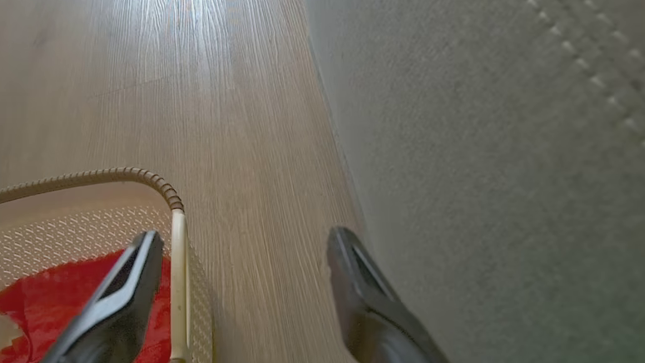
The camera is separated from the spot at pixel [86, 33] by 69.8 cm.
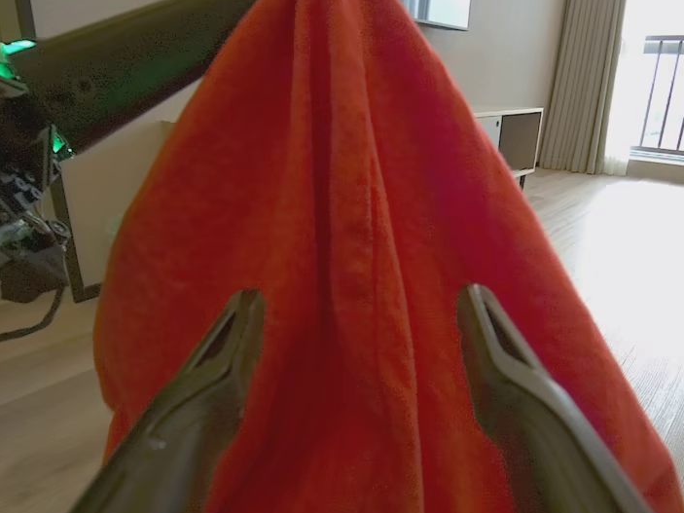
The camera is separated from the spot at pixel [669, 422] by 94.3 cm.
